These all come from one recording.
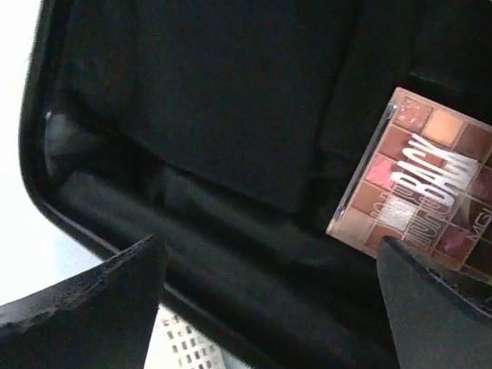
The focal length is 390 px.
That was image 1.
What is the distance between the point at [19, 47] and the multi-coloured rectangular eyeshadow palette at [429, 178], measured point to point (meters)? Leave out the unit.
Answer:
0.610
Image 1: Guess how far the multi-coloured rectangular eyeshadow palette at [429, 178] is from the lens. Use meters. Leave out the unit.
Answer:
0.226
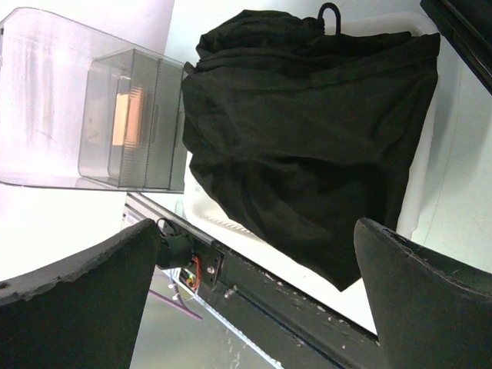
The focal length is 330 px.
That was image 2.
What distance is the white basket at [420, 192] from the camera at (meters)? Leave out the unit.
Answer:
0.289
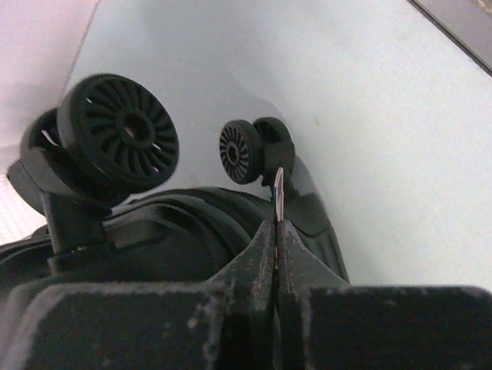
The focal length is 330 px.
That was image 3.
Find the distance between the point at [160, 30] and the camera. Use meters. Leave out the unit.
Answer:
0.375
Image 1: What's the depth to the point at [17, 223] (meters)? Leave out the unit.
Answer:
0.575
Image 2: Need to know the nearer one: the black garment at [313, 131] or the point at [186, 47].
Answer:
black garment at [313, 131]
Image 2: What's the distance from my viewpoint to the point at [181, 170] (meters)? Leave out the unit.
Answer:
0.667
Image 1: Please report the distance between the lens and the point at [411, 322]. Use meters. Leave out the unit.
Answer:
0.109
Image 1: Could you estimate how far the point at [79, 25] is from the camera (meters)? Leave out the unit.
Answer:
0.362
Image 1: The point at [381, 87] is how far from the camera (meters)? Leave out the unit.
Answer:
0.233
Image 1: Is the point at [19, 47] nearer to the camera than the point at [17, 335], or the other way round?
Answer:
point at [17, 335]
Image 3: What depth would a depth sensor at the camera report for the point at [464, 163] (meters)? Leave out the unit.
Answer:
0.209
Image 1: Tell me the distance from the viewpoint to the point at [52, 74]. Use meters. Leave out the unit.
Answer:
0.362
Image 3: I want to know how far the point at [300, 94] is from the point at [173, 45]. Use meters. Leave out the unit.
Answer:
0.167
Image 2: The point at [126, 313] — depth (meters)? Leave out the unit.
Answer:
0.114
